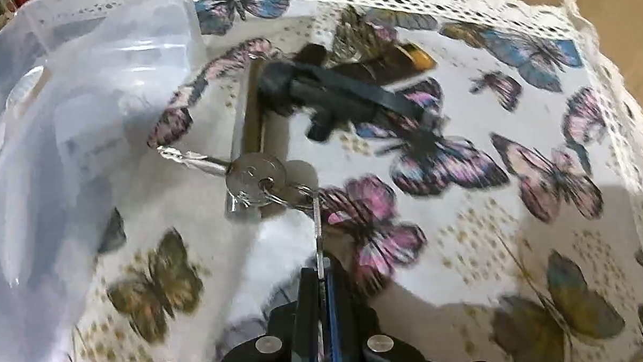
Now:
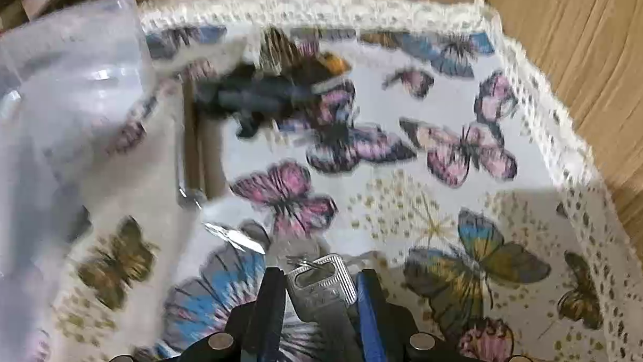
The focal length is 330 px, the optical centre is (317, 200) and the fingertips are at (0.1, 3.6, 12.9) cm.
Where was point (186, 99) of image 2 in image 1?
[251, 85]
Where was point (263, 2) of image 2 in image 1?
out of view
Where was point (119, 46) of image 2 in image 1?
[163, 15]
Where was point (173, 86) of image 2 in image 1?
[227, 67]
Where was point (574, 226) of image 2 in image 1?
out of view
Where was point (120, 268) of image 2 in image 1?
[161, 294]
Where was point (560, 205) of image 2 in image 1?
[639, 252]
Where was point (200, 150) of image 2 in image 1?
[263, 150]
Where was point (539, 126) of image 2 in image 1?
[628, 160]
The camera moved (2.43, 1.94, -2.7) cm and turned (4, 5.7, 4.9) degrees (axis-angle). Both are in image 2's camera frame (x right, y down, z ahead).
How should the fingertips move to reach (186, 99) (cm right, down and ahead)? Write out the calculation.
Same point in image 1: (251, 85)
Lens distortion: too large to triangulate
Estimated depth: about 19.3 cm
Right of the camera: about -8.4 cm
Down from the camera: about -6.5 cm
Offset = (right, down, depth) - fingertips = (-8.4, -6.5, 19.3) - (0.1, 3.6, 12.9) = (-8.5, -10.1, 6.4) cm
Is that point where the fingertips would close? no
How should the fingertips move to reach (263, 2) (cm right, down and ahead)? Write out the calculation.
Same point in image 1: out of view, so can't triangulate
Estimated depth: about 25.2 cm
Right of the camera: about -4.8 cm
Down from the camera: about -17.5 cm
Offset = (right, down, depth) - fingertips = (-4.8, -17.5, 25.2) - (0.1, 3.6, 12.9) = (-4.9, -21.1, 12.3) cm
Is that point where the fingertips would close? no
